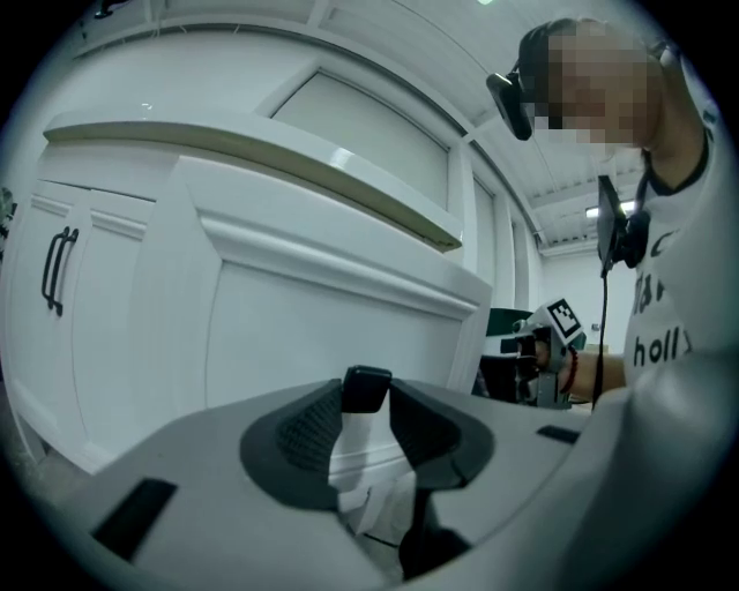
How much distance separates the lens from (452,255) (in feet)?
4.193

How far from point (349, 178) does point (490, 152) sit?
7.967ft

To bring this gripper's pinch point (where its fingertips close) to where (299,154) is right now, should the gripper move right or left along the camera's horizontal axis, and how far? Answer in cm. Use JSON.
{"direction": "left", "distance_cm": 9.3}

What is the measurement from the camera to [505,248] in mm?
1733

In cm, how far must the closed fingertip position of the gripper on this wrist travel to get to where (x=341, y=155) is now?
26.2

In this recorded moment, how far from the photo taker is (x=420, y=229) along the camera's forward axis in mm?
293

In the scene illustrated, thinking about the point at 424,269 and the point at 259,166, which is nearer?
the point at 424,269

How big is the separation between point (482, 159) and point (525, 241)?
140.7 centimetres

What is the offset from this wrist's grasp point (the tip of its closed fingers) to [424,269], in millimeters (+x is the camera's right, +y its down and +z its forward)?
(34, -74, 20)

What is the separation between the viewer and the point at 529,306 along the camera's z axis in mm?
1919

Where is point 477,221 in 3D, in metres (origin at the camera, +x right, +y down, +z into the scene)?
(1.162, -0.817, 1.630)

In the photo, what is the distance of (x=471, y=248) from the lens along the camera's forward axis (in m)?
1.248

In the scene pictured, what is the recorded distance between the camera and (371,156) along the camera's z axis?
101.2 cm

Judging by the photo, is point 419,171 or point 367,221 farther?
point 419,171

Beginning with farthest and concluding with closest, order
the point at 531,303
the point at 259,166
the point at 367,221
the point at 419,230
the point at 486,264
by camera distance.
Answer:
the point at 531,303
the point at 486,264
the point at 419,230
the point at 259,166
the point at 367,221

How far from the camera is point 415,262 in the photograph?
127 millimetres

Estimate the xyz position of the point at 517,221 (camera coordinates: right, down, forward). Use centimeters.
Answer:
(238.4, -121.6, 218.1)

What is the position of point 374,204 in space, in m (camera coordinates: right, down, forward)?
(0.006, -0.140, 0.248)

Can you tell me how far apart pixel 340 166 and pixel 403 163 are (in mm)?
1342

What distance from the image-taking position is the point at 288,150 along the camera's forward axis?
0.159 m

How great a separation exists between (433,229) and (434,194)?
1.357 metres

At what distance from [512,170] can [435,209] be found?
2.576m

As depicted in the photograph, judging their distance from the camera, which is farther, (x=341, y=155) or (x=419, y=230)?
(x=419, y=230)

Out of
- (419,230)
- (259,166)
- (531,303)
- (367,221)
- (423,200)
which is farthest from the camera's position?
(531,303)

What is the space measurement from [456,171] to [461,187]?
0.245m

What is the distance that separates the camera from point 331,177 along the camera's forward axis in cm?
19.9
